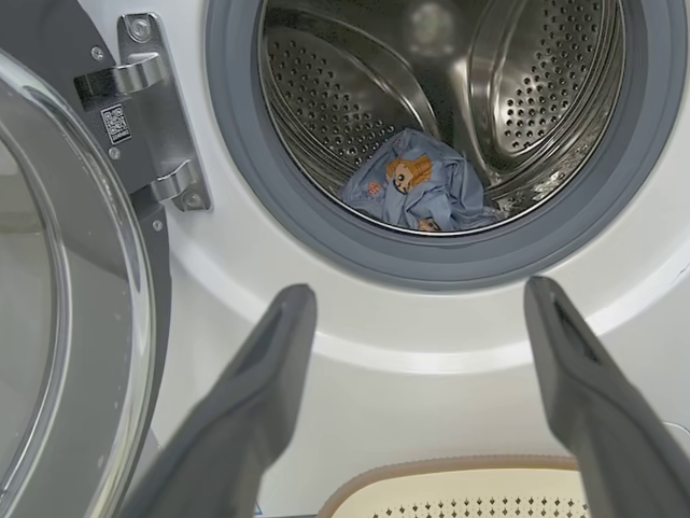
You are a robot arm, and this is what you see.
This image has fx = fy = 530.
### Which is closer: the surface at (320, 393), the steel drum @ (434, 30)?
Should be the surface at (320, 393).

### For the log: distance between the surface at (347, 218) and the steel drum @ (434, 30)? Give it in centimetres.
Somewhere around 31.4 cm.

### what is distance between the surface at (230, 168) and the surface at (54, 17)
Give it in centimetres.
The distance is about 13.9 cm.

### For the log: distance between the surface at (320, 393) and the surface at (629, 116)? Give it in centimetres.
It comes to 32.9 cm.

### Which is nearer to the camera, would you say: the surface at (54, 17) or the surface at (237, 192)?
The surface at (54, 17) is nearer the lens.

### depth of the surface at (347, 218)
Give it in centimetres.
Depth: 42.6 cm.

